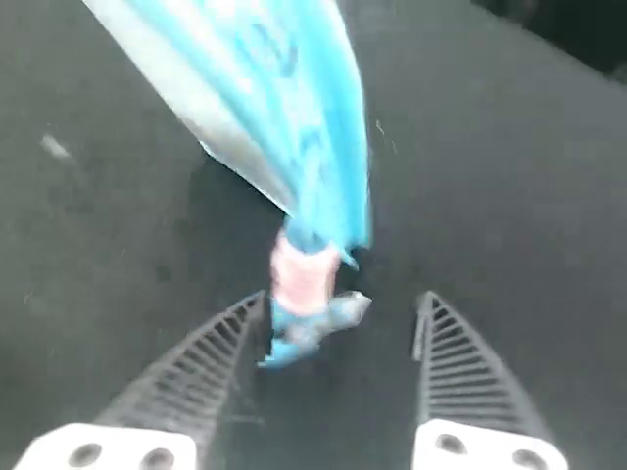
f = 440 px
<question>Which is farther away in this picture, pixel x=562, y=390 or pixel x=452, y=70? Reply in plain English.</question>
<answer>Pixel x=452, y=70 is more distant.</answer>
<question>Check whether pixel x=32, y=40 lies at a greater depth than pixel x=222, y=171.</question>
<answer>Yep</answer>
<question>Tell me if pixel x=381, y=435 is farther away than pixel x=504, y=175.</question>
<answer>Nope</answer>
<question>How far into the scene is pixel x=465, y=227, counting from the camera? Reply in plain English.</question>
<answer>That's 27.7 cm.</answer>
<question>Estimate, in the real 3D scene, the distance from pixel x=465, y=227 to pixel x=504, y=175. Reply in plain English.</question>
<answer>5.6 cm</answer>
